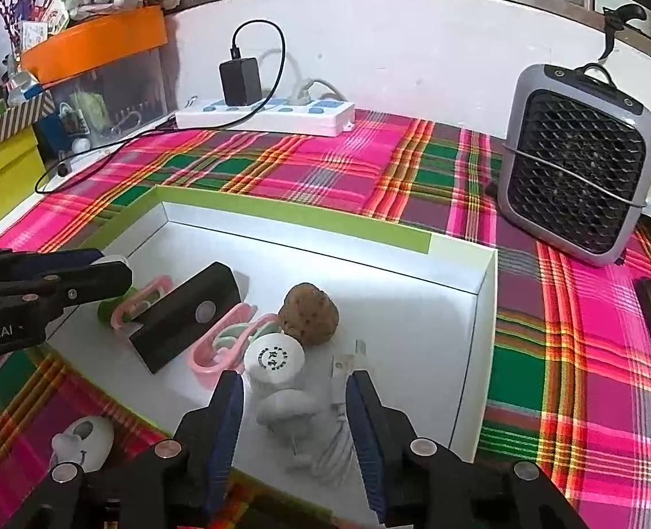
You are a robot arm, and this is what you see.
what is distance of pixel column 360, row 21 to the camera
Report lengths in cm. 40.2 cm.
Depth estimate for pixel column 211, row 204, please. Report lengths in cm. 23.7 cm.
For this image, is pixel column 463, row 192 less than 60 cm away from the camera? Yes.
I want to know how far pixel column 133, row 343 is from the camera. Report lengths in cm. 14.5 cm.
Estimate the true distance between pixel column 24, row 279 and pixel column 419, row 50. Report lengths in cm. 49.2 cm.
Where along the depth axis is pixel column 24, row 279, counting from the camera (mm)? 145 mm.
